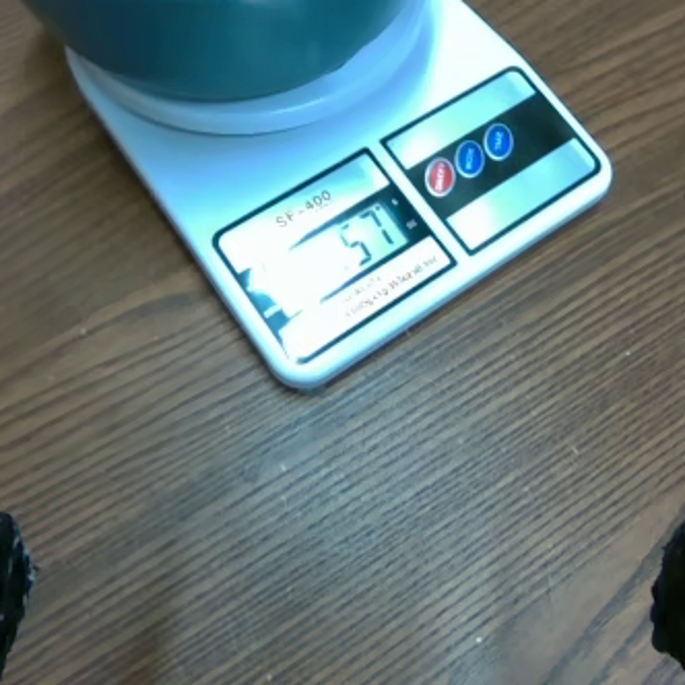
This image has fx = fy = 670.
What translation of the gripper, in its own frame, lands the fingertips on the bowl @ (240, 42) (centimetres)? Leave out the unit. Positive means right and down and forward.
-3.2, -5.9, 13.0
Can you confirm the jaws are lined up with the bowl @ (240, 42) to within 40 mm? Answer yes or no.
no
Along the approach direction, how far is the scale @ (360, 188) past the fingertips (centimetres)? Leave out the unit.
16.7
